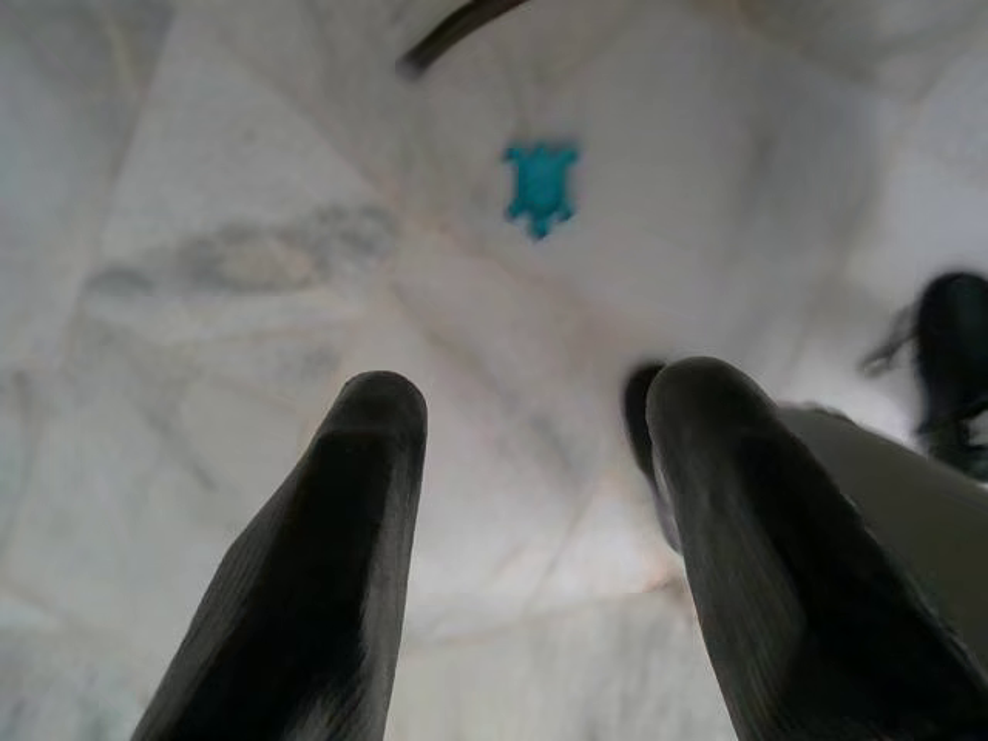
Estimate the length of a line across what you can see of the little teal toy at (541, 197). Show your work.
Physical size: about 9.2 cm
Edges: (541, 141), (541, 238)
Size in the image = 238 - 141 = 97 px
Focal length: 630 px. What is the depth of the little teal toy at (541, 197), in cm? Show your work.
Depth = focal length * physical size / size in the image = 630 * 9.2 / 97 = 59.8 cm
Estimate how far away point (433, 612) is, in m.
0.694
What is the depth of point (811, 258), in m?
0.592
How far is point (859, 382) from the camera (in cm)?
60.0
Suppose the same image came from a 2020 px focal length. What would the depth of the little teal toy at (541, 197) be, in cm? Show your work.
Depth = focal length * physical size / size in the image = 2020 * 9.2 / 97 = 191.6 cm
